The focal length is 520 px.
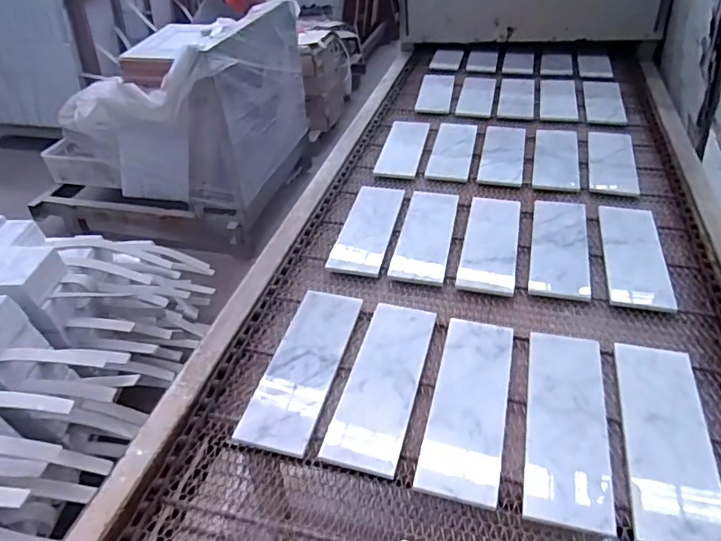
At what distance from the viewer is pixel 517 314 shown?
3.092 ft

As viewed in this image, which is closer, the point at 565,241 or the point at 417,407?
the point at 417,407

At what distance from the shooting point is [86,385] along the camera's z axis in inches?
52.74

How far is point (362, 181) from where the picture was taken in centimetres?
133.8

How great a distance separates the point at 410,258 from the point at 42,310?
0.99 metres

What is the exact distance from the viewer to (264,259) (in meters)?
1.10

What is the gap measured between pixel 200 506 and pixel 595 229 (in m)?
0.96

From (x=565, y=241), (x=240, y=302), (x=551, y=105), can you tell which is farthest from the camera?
(x=551, y=105)

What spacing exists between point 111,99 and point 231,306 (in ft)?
5.81

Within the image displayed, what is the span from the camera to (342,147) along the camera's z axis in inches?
60.46

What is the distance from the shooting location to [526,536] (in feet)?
2.06

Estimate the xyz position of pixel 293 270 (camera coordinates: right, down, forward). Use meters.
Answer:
(-0.135, 0.001, 1.044)

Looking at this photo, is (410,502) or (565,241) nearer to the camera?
(410,502)

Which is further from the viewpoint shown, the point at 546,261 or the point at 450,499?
the point at 546,261

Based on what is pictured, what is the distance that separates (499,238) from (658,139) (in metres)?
0.86

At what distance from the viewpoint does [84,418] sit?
1.35 meters

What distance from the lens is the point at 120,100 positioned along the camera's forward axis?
223.2cm

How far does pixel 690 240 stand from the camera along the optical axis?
114.4 cm

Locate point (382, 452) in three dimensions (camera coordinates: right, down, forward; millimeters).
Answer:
(30, 249, 715)

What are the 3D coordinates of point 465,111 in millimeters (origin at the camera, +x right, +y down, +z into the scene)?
(351, -529, 1739)

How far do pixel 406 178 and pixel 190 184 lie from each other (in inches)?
52.19

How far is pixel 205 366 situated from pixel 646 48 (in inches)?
90.80

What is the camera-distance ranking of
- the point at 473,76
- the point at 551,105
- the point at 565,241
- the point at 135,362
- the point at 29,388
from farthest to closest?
1. the point at 473,76
2. the point at 551,105
3. the point at 135,362
4. the point at 29,388
5. the point at 565,241
